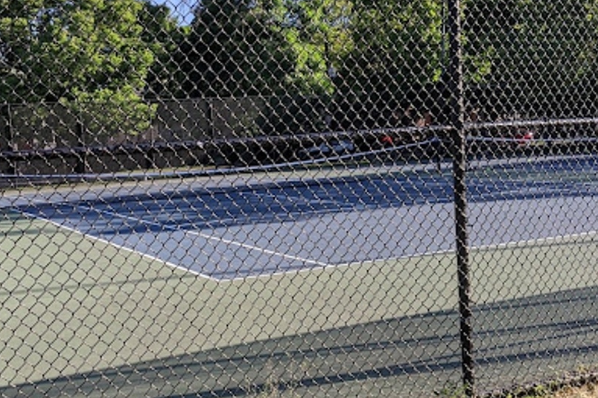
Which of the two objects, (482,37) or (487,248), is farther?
(482,37)

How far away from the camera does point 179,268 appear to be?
856 centimetres

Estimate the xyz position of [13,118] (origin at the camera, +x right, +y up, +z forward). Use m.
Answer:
(-7.43, 2.10, 19.11)

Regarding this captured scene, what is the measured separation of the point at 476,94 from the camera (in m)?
14.4

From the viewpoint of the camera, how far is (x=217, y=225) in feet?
43.5

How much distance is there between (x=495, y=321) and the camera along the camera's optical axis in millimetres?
5752

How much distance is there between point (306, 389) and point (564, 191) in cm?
1306

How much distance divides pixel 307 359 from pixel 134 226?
8.87m

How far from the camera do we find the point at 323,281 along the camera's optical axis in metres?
7.60

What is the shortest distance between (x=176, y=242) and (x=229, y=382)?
22.4ft

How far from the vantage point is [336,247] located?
993cm

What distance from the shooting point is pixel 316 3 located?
38.5 ft

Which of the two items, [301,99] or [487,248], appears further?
[301,99]

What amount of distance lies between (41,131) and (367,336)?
649 inches

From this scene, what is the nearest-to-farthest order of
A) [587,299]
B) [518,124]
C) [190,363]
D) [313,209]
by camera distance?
[518,124]
[190,363]
[587,299]
[313,209]

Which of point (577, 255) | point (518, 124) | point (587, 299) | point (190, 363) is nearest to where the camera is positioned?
point (518, 124)

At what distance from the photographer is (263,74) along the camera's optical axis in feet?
50.9

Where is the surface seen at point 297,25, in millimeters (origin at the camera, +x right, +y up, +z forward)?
(-30, 2820, 12250)

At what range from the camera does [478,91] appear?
1487 centimetres

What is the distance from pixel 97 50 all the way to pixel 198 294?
8.10 metres

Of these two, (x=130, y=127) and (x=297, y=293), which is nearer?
(x=297, y=293)

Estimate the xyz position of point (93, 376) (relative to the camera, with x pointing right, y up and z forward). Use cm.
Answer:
(-134, -116, 480)

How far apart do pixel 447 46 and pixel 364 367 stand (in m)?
2.10
